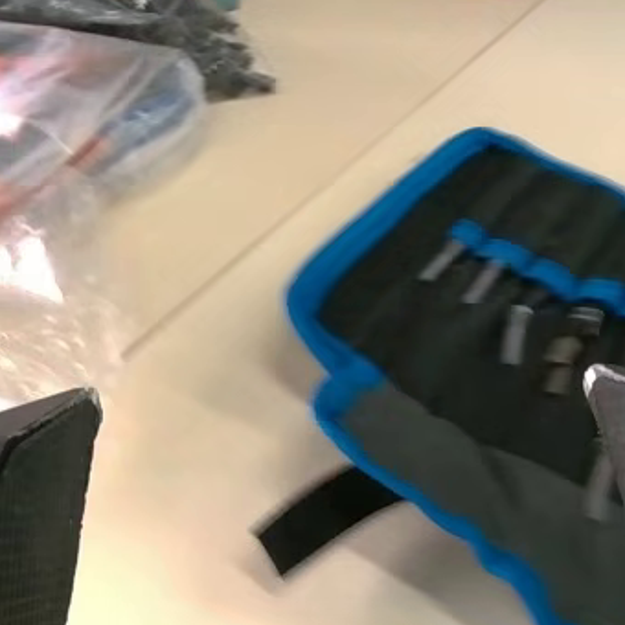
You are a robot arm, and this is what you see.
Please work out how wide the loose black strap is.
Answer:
1.4 cm
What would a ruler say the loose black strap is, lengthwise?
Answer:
3.3 cm
